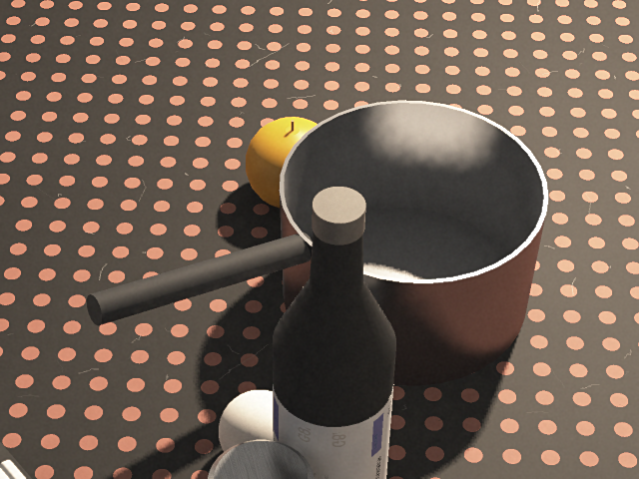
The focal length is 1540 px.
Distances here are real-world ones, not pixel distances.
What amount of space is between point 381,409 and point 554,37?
0.63m

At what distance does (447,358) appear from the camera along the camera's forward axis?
114.2 cm

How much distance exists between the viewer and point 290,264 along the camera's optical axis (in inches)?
43.37

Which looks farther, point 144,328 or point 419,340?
point 144,328

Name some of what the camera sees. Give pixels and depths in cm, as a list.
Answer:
- pot (417, 227): 127.6 cm

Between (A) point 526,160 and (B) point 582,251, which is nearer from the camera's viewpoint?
(A) point 526,160

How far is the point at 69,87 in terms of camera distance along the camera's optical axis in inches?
55.28

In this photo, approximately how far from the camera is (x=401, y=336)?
111.9 centimetres

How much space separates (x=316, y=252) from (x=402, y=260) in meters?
0.38

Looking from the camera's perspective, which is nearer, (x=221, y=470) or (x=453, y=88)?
(x=221, y=470)

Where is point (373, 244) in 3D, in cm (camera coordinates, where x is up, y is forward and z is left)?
(-0.4, 126.0, -4.4)

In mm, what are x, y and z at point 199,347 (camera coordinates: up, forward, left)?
(-83, 1183, 92)

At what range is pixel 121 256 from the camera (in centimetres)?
125.1

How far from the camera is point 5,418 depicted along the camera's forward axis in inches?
44.52

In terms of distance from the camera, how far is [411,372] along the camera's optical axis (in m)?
1.15

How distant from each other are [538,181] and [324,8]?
0.41 meters

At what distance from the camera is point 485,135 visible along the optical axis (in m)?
1.21

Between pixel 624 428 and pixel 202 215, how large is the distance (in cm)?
39.1
